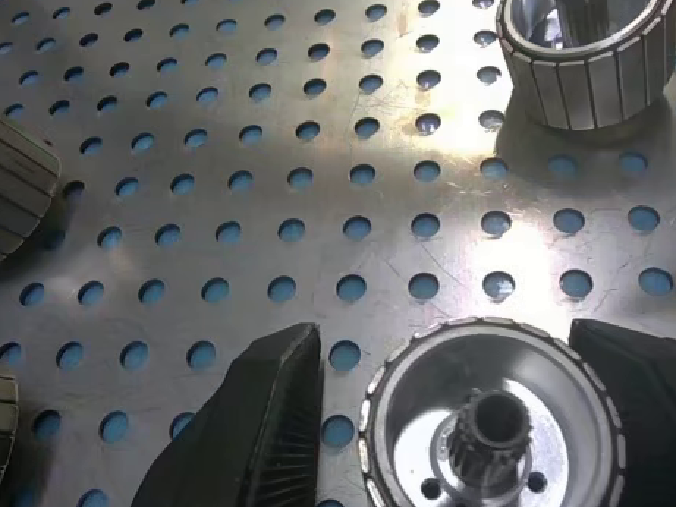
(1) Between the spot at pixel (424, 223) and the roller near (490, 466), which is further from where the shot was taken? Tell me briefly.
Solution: It would be the spot at pixel (424, 223).
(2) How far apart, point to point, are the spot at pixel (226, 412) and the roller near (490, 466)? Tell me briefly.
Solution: Around 0.037m.
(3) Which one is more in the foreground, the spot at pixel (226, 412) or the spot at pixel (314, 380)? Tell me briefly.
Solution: The spot at pixel (226, 412) is in front.
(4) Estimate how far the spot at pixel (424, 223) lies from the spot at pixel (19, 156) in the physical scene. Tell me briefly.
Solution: I'd say 0.093m.
